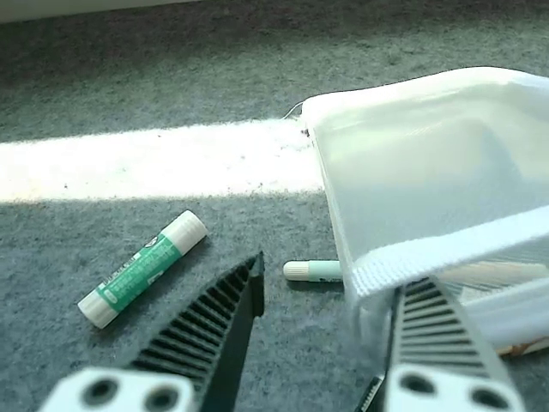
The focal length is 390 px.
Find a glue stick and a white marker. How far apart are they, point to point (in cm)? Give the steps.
Glue stick: pixel (126, 283), depth ≈ 21.2 cm
White marker: pixel (310, 270), depth ≈ 21.6 cm
Offset across the image ≈ 10.1 cm
Depth offset = 21.6 - 21.2 = 0.4 cm
Distance = sqrt(offset across the image^2 + depth offset^2) = sqrt(10.1^2 + 0.4^2) = 10.1 cm
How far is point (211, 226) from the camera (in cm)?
24.9
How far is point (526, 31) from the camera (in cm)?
33.5
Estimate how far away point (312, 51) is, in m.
0.345
